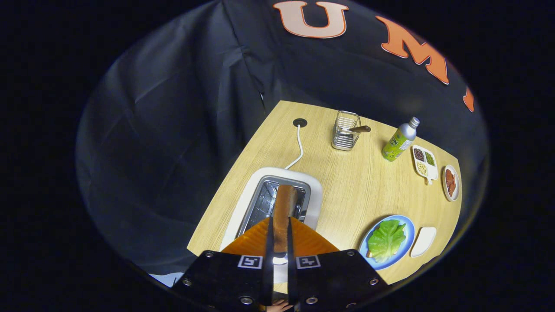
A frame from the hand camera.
Prompt: What is the depth value of the metal bottle at x=400, y=141 in centimeters?
Response: approx. 31.2 centimetres

Prompt: Is it the case that the toaster at x=312, y=190 is closer to the camera than the desk at x=347, y=186?
Response: yes

Prompt: I'd like to know which is nearer the camera: the brown-handled utensil at x=359, y=128 or the round port at x=299, y=122.
Response: the brown-handled utensil

Prompt: the depth at the point at x=391, y=157 in centimeters?
Response: approx. 38.1 centimetres

Prompt: Please verify whether the lens is less than 50 centimetres from the point at x=205, y=190.
Response: no

Prompt: How far off is the point at x=285, y=73 from whoever took this picture in centimeters?
Response: approx. 67.4 centimetres

Prompt: What's the distance to the point at x=207, y=190 from the camera position in centimeters?
Response: approx. 78.2 centimetres

